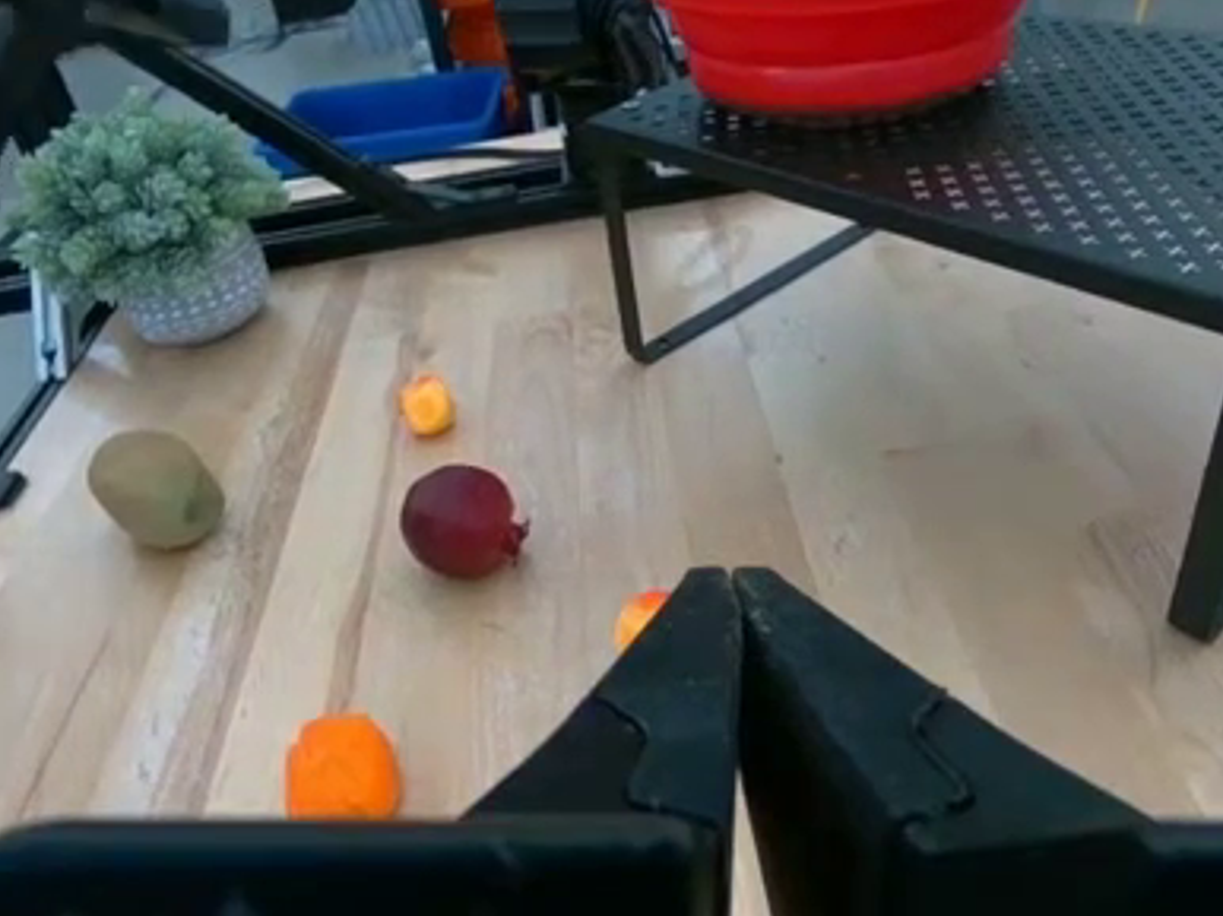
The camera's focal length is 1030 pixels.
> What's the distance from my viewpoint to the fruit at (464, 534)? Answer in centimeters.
42.4
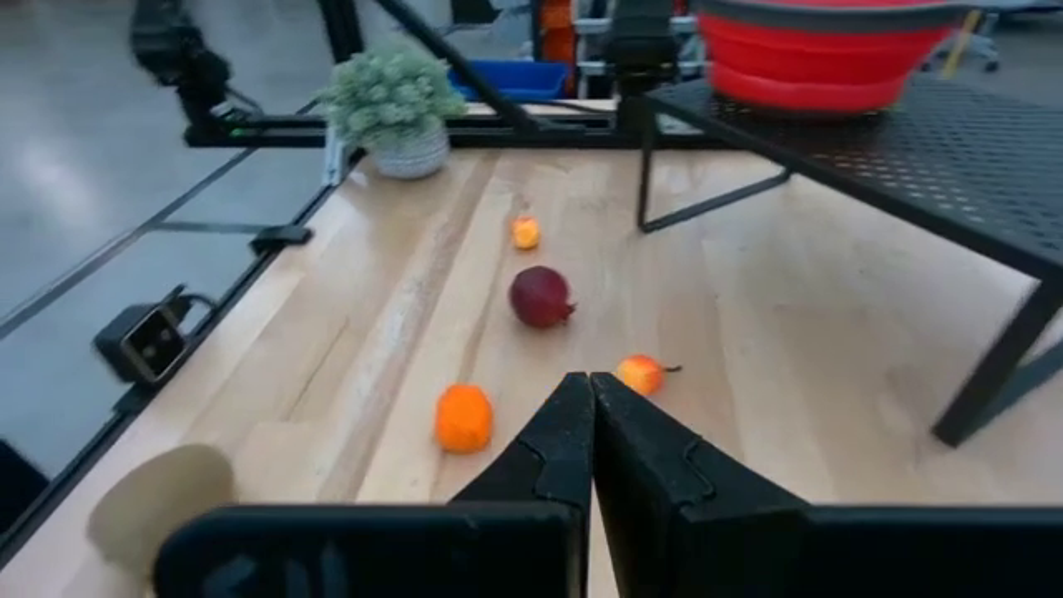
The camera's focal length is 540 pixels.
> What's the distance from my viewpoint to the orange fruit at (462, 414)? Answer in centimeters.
33.8
